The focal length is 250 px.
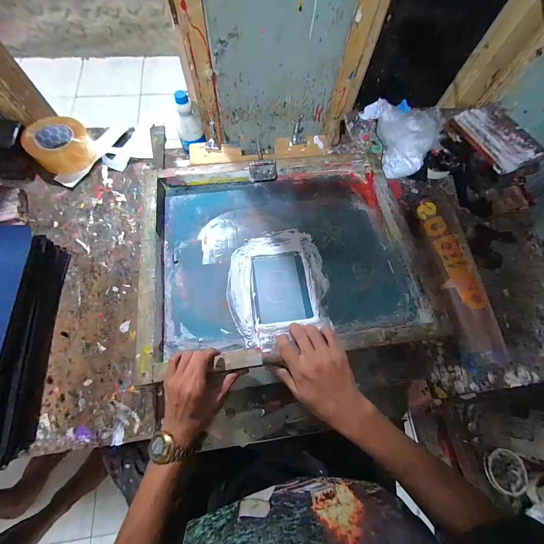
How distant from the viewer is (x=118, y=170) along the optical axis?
0.596 meters

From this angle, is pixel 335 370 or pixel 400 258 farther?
pixel 400 258

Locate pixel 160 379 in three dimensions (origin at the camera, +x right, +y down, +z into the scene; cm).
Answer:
(-17.6, 16.9, 39.3)

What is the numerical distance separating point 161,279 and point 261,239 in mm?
219

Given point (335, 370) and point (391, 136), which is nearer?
point (335, 370)

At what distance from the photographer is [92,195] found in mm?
565

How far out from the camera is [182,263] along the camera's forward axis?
513 millimetres

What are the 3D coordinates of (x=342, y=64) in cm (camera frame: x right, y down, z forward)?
(16.3, -48.2, 58.0)

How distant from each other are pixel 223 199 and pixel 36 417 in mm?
521

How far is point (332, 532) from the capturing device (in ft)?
0.847

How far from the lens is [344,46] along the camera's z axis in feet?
1.790

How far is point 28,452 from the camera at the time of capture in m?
0.398

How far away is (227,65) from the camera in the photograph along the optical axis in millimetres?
548

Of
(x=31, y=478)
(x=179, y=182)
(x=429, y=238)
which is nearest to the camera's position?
(x=429, y=238)

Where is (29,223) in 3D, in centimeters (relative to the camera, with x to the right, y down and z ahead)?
(-50.1, -10.0, 51.6)

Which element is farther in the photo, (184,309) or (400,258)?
(400,258)

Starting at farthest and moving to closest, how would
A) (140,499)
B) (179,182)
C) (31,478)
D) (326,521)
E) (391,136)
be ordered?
(31,478)
(391,136)
(179,182)
(140,499)
(326,521)

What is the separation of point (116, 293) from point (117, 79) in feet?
5.476

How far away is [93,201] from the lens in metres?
0.558

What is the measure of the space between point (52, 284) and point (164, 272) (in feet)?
0.665

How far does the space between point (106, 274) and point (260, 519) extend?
479 mm

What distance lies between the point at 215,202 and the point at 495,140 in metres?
0.639

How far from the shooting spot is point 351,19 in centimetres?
50.3
